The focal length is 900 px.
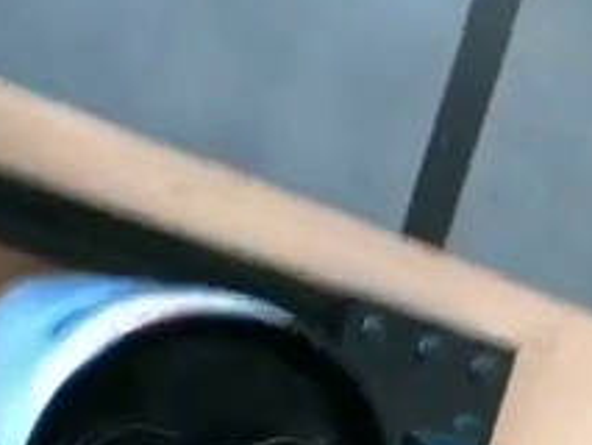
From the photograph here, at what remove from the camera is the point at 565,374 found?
34.0cm

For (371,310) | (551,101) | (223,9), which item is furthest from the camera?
(551,101)

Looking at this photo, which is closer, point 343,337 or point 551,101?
point 343,337

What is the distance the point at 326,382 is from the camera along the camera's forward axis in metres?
0.12

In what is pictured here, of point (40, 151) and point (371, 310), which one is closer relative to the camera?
point (40, 151)

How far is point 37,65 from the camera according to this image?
1098mm

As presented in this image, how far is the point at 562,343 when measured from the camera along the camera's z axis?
34.0 centimetres

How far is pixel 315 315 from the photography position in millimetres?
283

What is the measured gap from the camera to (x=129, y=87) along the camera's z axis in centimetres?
114.5

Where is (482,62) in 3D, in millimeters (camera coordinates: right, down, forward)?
(244, -216, 1355)

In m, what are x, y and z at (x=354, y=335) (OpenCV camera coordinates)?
(0.016, 0.034, 0.283)

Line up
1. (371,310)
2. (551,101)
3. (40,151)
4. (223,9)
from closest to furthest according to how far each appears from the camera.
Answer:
(40,151) → (371,310) → (223,9) → (551,101)

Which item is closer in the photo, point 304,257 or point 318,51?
point 304,257

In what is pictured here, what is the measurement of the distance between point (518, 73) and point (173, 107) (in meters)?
0.50

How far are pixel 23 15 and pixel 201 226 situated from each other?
2.972ft

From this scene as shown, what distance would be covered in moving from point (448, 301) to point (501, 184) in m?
1.07

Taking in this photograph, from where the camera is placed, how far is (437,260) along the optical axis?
0.32 meters

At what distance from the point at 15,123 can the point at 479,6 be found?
46.24 inches

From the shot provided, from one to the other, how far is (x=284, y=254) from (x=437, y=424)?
72mm

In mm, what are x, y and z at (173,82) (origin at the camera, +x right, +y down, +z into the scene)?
(-159, -179, 1168)

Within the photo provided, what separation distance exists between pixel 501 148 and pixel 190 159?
1.12 metres

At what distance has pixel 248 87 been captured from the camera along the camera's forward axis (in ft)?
3.97

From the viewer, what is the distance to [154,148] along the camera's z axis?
0.28m
